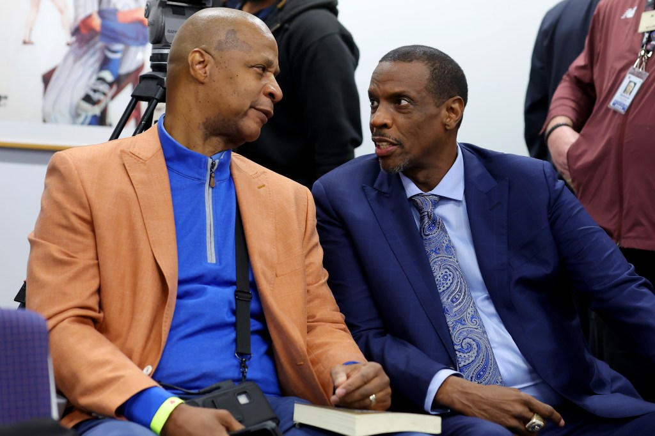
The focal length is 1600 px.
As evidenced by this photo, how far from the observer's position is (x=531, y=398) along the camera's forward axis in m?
4.09

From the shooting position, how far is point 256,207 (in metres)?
4.39

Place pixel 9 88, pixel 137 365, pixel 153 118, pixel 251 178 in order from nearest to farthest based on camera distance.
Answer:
pixel 137 365 → pixel 251 178 → pixel 153 118 → pixel 9 88

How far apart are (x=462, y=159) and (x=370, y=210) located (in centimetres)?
47

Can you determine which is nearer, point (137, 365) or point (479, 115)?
point (137, 365)

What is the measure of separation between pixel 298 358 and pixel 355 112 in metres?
2.27

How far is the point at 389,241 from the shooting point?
4.66 meters

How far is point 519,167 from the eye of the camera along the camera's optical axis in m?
4.95

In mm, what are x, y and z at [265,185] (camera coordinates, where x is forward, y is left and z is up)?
(4543, 177, 92)

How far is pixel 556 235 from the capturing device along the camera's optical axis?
188 inches

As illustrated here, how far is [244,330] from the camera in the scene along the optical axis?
4.03 m

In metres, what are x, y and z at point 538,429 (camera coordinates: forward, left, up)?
(4.09, -0.54, -0.54)

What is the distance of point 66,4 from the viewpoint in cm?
762

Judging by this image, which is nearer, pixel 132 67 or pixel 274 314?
pixel 274 314

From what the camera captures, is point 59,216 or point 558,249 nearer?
point 59,216

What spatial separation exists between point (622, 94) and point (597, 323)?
0.97m

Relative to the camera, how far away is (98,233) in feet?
12.6

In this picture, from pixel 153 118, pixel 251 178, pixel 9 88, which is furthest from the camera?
pixel 9 88

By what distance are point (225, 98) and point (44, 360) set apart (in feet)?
5.61

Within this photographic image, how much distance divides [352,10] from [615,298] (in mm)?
4033

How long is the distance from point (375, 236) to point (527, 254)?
462 mm

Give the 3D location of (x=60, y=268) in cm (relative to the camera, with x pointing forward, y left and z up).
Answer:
(373, 62, -12)

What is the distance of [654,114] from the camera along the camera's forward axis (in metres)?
5.48
